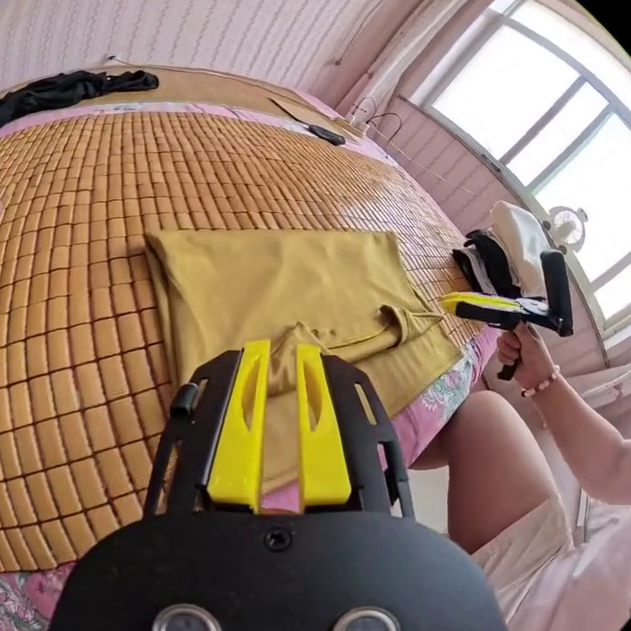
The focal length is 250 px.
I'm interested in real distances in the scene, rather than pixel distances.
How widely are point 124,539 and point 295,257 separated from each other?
0.37 metres

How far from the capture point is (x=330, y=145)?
0.85 meters

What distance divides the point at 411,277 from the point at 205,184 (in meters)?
0.46

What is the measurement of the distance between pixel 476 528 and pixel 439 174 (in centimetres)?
197.9

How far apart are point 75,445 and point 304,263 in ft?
1.17

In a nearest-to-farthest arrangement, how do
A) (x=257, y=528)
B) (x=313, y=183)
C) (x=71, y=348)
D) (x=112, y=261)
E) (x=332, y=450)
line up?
(x=257, y=528)
(x=332, y=450)
(x=71, y=348)
(x=112, y=261)
(x=313, y=183)

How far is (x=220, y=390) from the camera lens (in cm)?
8.6

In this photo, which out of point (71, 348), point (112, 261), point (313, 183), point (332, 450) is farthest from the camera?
point (313, 183)

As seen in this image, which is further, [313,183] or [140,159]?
[313,183]

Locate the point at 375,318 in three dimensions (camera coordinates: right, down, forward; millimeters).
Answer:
(95, 4, 391)

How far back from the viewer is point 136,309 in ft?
0.71

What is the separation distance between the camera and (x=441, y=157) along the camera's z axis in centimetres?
152.0

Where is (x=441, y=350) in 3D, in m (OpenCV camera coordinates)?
(0.244, 0.062, 0.450)

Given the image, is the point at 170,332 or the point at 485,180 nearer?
the point at 170,332

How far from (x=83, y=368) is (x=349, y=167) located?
877mm

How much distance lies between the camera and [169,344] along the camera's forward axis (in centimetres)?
21.7

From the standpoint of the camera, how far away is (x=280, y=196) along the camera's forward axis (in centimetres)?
46.4

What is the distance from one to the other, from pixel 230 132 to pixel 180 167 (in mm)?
272

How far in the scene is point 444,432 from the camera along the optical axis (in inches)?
17.84

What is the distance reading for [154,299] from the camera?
23.4cm

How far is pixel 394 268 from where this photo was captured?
1.646 feet

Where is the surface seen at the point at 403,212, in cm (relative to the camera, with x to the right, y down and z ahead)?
(29.4, -34.2, 78.2)
